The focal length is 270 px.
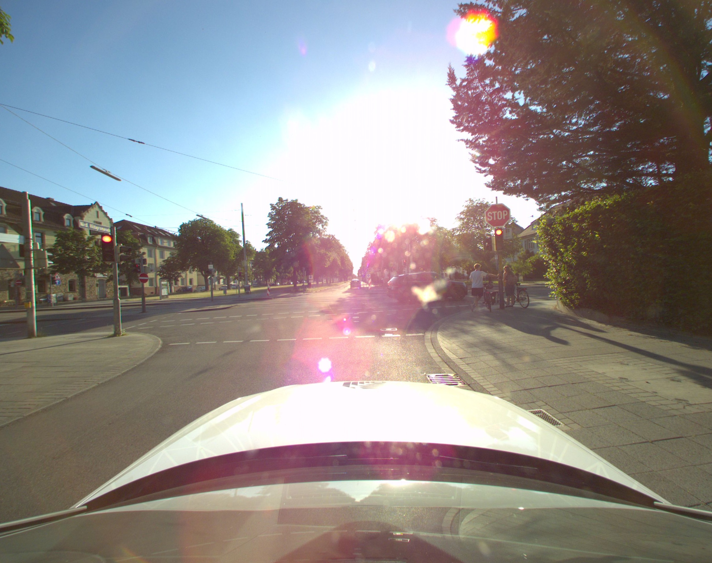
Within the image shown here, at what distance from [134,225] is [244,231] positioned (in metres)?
48.6

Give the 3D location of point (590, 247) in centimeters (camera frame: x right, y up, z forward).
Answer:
(555, 78, 644)

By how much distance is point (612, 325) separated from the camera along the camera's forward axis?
6104 millimetres

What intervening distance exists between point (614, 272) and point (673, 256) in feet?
4.14

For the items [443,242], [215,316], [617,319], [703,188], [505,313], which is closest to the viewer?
[703,188]

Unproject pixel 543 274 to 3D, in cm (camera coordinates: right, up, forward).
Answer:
(614, 17, 895)

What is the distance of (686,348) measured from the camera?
13.9ft

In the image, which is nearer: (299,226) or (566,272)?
(566,272)

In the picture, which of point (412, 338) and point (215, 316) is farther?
point (215, 316)

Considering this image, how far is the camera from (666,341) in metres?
4.71

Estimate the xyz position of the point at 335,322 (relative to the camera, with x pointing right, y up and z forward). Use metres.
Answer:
(-0.90, -1.50, 9.49)

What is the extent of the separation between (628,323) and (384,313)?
7.21 meters

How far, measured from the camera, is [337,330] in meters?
8.09

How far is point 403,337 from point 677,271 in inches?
205

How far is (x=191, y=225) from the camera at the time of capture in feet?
180

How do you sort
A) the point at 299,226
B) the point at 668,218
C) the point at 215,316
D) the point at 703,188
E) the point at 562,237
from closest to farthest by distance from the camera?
the point at 703,188 < the point at 668,218 < the point at 562,237 < the point at 215,316 < the point at 299,226

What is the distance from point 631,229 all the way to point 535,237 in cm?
372

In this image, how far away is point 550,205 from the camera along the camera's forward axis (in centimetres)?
1021

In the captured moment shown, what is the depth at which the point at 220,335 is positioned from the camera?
7936 mm

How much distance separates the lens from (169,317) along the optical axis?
1301 cm

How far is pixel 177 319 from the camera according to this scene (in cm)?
1215

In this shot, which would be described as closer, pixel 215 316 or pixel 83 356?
pixel 83 356

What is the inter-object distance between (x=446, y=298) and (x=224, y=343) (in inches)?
450
